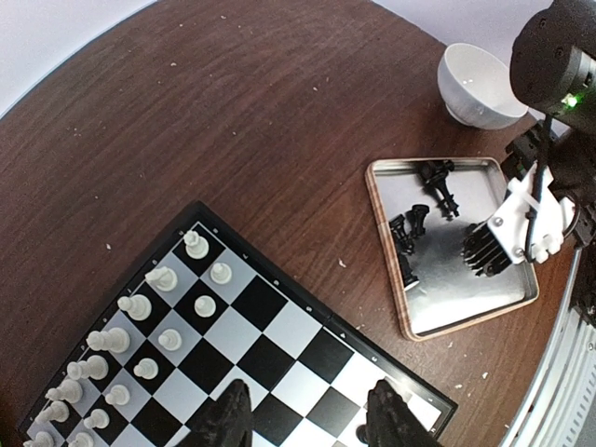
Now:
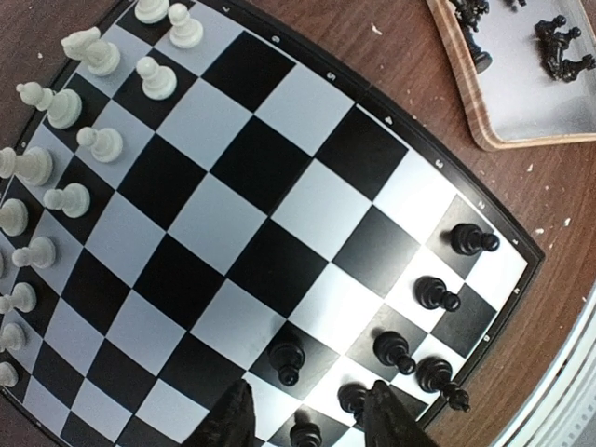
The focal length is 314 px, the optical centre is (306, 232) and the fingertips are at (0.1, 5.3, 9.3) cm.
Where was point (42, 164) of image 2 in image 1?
[124, 340]
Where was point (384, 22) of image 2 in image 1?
[347, 257]
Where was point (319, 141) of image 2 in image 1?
[300, 350]
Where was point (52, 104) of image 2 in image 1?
[133, 306]
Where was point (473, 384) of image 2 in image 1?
out of view
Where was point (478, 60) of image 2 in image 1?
[408, 283]
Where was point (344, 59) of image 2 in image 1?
[318, 288]
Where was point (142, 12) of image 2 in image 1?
[192, 253]
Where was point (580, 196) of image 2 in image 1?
[498, 353]
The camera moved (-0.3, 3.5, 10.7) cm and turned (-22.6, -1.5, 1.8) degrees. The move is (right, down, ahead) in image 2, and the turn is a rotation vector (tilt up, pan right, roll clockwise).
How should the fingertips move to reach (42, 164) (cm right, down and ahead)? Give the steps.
Match in image 1: (124, 340)
Lens distortion: too large to triangulate
Depth ≈ 11.1 cm
Right of the camera ≈ -12.7 cm
Down from the camera ≈ -3.2 cm
Offset = (right, down, depth) − fingertips = (-12.7, -3.2, 11.1) − (0.1, 5.3, 9.3) = (-12.8, -8.5, 1.8) cm
Would the fingertips close on that exact spot? no
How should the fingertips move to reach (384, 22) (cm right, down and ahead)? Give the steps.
Match in image 1: (347, 257)
Lens distortion: too large to triangulate
Depth ≈ 14.7 cm
Right of the camera ≈ 4.4 cm
Down from the camera ≈ -11.8 cm
Offset = (right, down, depth) − fingertips = (4.4, -11.8, 14.7) − (0.1, 5.3, 9.3) = (4.3, -17.1, 5.4) cm
Would the fingertips close on that exact spot? no
